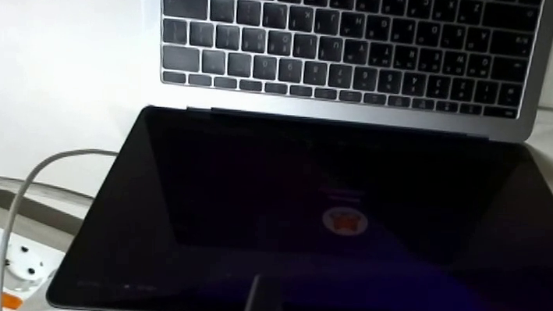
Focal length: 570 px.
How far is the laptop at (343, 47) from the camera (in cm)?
42.5
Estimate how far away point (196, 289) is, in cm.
29.6
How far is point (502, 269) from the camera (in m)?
0.337
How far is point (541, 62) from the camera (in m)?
0.437
